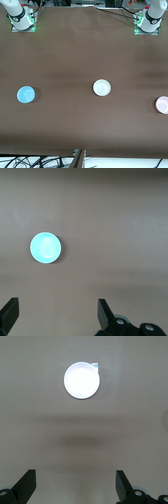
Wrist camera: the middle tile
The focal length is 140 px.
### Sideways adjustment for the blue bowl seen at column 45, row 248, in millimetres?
left 80 millimetres

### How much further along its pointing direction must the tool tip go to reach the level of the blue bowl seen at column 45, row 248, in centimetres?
approx. 41 centimetres

